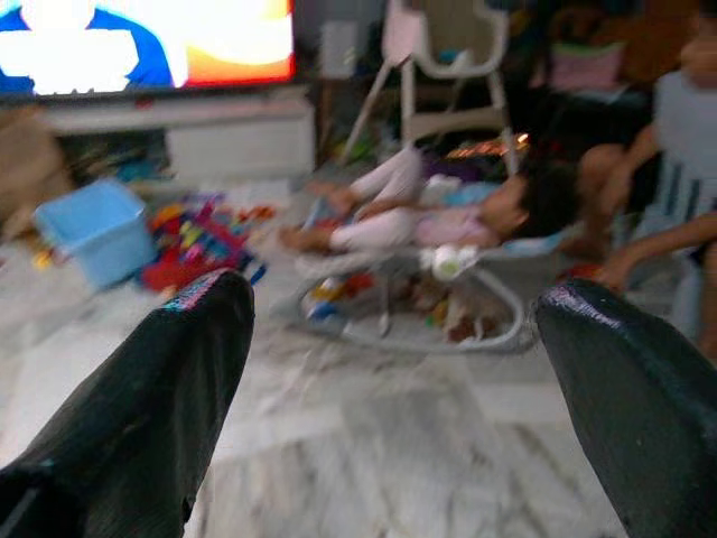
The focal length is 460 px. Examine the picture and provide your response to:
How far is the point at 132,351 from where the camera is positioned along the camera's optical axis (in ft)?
0.216

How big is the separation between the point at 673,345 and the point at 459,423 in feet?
3.359

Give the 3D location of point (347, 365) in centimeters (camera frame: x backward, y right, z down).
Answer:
(-112.7, -2.7, 25.6)

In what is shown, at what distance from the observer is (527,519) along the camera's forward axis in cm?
86.5

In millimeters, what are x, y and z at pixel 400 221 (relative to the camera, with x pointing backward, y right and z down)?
(-1013, 92, -91)

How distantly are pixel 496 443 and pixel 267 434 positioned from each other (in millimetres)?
495

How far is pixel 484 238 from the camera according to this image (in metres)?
1.064

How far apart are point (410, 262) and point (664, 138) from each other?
72.9 cm

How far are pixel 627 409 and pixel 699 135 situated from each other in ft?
3.960

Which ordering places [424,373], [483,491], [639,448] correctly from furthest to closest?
[424,373], [483,491], [639,448]

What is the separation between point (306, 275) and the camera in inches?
42.66

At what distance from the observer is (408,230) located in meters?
1.015

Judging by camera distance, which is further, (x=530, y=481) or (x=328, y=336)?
(x=328, y=336)

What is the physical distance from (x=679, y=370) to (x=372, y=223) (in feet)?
3.228

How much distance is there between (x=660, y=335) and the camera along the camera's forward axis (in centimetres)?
7.1

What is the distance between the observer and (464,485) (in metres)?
0.909

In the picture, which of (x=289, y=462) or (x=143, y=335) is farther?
(x=289, y=462)

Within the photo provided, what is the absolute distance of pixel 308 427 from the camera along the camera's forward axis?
3.248 ft

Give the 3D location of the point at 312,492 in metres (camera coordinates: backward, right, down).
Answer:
(-0.886, -0.091, 0.449)

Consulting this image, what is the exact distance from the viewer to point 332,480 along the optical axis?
906mm

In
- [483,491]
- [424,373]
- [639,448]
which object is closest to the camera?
[639,448]

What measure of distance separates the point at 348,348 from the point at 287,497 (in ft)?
1.289

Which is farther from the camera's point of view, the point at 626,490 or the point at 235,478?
the point at 235,478
